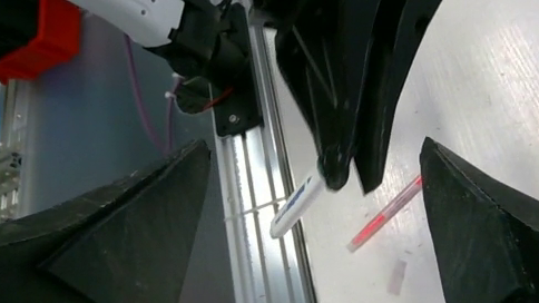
- Tell me how much farther the gripper must advance to line up with the white pen at pixel (313, 186). Give it in mm. Leave out the unit.
= 32
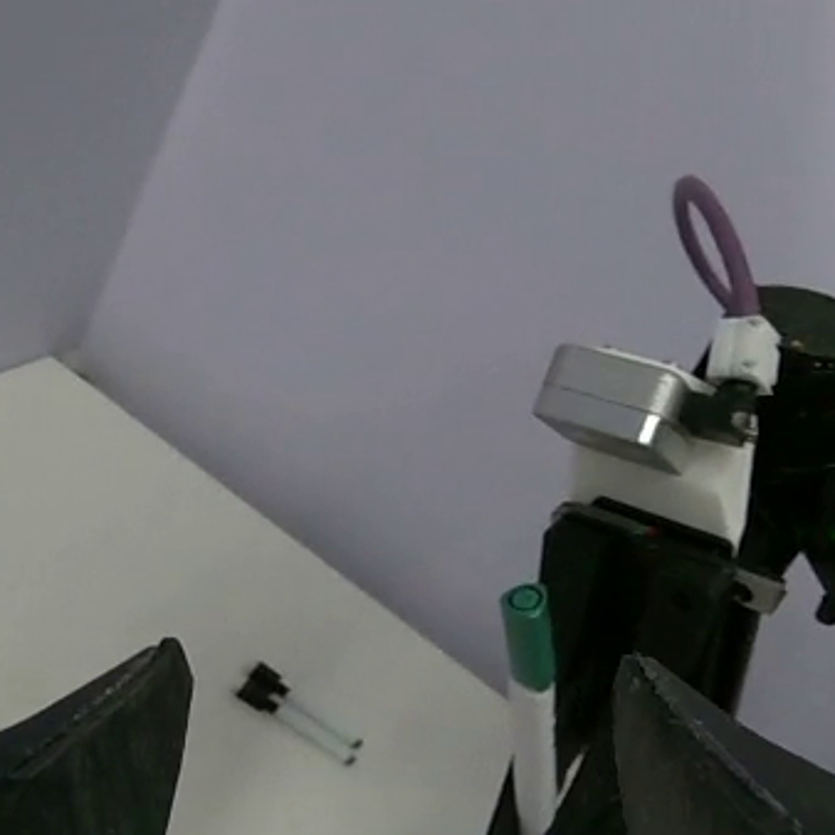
- Tell me how much farther the gripper must advance to line up with the green cap at pixel (527, 618). Give it in mm. Leave out the unit.
= 63
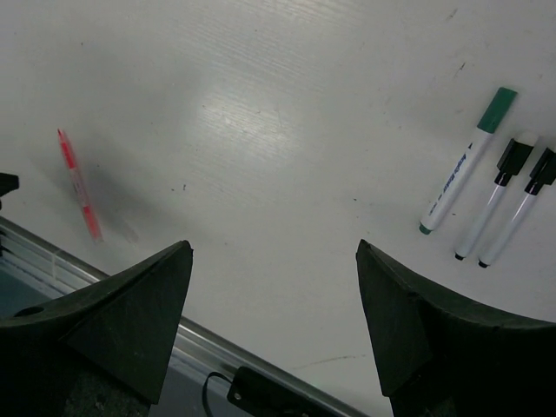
- Tell me how much farther the gripper must advance to line up with the green cap at pixel (502, 100). Give it in mm. Leave out the unit.
= 127
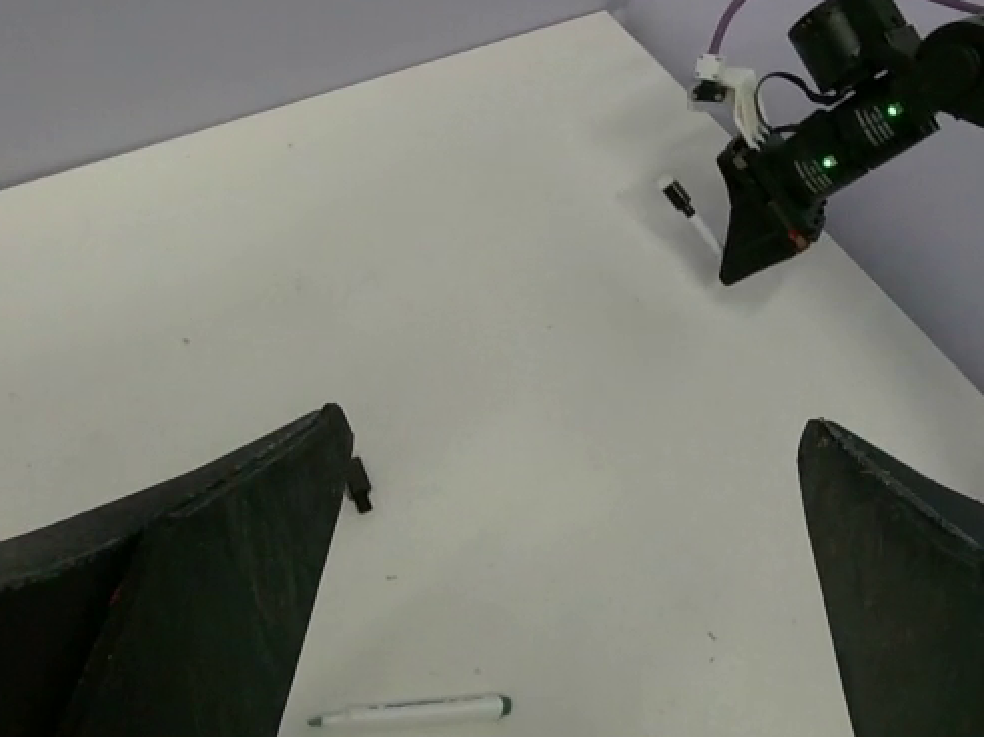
- Tell me how much farther the gripper must advance to line up with the white pen at pixel (471, 705). Give it in mm. Leave out the unit.
= 40
